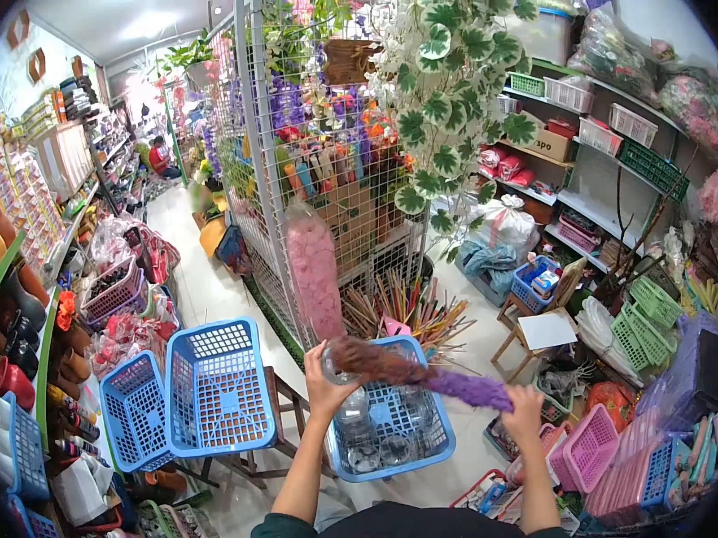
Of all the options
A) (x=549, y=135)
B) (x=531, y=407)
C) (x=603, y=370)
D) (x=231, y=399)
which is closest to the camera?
(x=531, y=407)

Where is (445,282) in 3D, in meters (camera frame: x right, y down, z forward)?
(0.649, 0.104, 1.985)

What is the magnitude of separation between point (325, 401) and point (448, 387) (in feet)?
0.719

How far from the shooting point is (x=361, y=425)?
681mm

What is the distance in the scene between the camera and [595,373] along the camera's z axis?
1.102m

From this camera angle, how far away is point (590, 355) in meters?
1.220

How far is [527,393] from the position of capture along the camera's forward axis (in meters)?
0.416

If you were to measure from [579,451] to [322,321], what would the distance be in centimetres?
140.2

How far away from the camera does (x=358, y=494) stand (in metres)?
1.042

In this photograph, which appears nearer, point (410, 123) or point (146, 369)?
point (410, 123)

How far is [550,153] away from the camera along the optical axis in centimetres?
157.2

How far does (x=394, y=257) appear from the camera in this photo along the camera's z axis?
1366 millimetres

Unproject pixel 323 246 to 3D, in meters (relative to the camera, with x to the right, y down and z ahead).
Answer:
(-0.112, -0.070, 0.851)

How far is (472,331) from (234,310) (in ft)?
5.756

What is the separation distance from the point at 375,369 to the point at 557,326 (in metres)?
1.367

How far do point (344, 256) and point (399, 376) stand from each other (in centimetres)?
73.8

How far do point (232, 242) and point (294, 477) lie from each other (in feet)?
4.971

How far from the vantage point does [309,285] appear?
87.7cm

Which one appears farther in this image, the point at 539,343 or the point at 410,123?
the point at 539,343

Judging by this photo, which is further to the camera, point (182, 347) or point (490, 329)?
point (490, 329)

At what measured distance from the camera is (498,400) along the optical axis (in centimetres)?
40.1

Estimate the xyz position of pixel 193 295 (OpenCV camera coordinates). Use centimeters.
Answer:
(-138.0, 22.8, 199.3)

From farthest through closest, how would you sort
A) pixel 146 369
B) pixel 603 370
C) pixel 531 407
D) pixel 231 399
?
pixel 603 370 → pixel 146 369 → pixel 231 399 → pixel 531 407
